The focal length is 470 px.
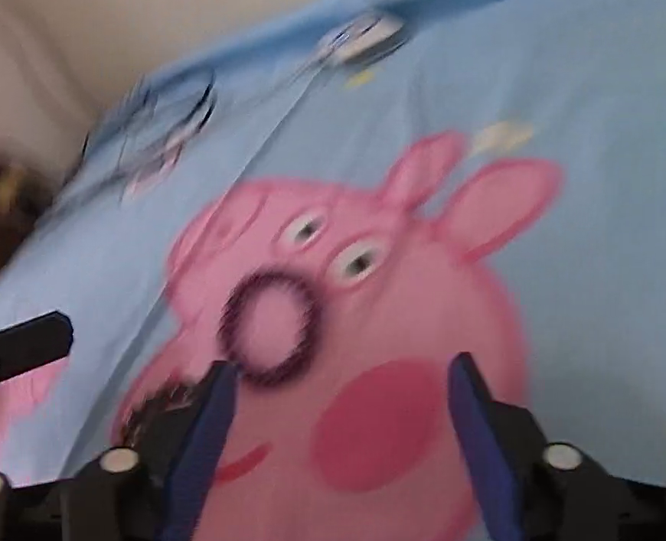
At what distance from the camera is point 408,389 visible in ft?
0.49

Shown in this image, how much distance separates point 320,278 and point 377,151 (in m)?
0.09

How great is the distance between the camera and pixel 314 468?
5.79 inches

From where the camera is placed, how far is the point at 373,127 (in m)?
0.27

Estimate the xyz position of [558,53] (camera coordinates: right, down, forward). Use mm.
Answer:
(130, -125, 227)

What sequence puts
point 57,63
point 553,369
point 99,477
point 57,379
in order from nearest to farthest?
point 99,477 → point 553,369 → point 57,379 → point 57,63

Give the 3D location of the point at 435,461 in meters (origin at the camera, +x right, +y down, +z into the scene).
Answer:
(0.030, 0.057, 0.130)

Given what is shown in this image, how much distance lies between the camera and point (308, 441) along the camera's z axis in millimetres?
155

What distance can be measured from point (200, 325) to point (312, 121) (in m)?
0.16

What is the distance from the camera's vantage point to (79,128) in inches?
26.22

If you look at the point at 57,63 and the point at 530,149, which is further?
the point at 57,63

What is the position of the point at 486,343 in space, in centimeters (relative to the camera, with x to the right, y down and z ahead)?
(5.0, 2.4, 14.6)

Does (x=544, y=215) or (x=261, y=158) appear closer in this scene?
(x=544, y=215)

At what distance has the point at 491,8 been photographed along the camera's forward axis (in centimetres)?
29.8

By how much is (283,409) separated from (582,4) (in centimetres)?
30.4

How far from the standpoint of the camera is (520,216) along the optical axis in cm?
17.2

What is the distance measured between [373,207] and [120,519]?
0.585ft

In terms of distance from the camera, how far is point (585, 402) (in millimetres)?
117

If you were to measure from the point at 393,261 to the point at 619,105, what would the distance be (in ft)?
0.43

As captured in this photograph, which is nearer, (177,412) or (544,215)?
(177,412)

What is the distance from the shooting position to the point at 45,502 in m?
0.07

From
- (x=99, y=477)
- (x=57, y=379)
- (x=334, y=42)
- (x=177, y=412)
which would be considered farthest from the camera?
(x=334, y=42)

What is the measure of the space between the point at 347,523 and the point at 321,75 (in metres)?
0.33
